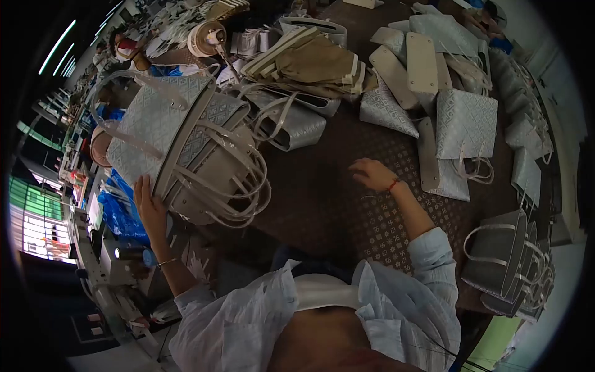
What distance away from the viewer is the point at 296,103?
674 millimetres

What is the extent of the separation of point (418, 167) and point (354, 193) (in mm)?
317

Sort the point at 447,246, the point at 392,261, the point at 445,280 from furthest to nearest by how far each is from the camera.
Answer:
1. the point at 392,261
2. the point at 447,246
3. the point at 445,280

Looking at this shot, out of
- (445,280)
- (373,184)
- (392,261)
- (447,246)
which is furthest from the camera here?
(392,261)

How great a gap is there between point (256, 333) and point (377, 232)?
60.5 centimetres

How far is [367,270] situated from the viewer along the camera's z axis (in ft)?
1.013

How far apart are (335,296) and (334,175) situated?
0.525m

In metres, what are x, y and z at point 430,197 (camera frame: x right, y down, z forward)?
(0.557, 0.049, 0.663)

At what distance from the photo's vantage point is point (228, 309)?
0.247 m

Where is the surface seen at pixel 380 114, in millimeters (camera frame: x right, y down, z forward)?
(319, -276, 649)

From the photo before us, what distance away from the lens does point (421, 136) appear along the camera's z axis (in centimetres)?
67.3

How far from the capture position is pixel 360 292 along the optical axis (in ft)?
0.853

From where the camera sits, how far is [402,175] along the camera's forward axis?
69.5cm

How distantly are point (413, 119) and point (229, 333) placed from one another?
2.992 ft

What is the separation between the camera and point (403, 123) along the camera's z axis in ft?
2.082

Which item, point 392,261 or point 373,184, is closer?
point 373,184

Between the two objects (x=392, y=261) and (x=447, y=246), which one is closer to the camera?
(x=447, y=246)

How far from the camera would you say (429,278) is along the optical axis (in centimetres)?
25.6

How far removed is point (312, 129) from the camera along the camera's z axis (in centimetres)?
63.4

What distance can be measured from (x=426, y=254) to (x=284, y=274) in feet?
0.932

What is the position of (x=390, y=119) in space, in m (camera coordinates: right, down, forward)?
(0.360, -0.257, 0.646)

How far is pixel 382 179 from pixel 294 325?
1.173 feet
